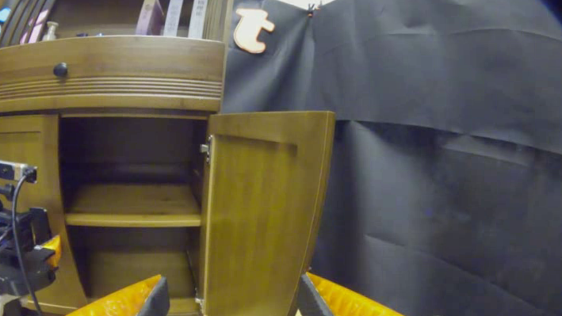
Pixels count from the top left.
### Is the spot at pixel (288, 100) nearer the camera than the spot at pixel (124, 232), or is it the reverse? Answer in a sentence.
The nearer one is the spot at pixel (124, 232).

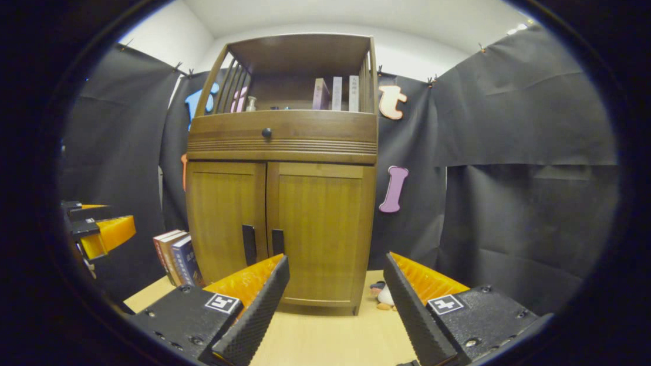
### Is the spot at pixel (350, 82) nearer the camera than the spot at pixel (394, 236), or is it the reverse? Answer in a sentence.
The nearer one is the spot at pixel (350, 82).

